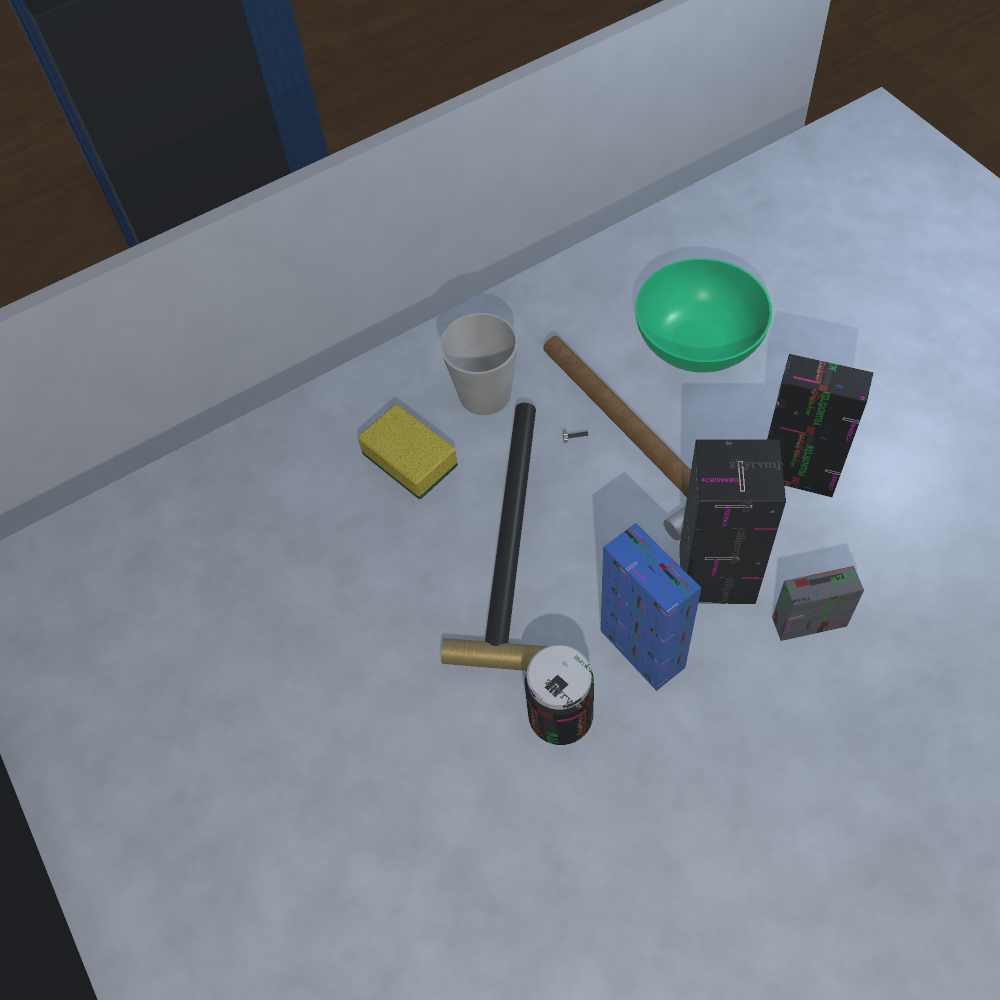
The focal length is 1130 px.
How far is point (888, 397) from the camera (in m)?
1.336
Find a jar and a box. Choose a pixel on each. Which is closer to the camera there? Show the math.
Jar: at (559, 694), depth: about 105.0 cm
Box: at (817, 421), depth: about 116.6 cm
Depths: 105.0 < 116.6
Closer: jar
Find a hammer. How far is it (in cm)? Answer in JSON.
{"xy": [625, 423], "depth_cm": 131.3}
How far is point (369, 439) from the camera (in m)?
1.307
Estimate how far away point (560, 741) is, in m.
1.124
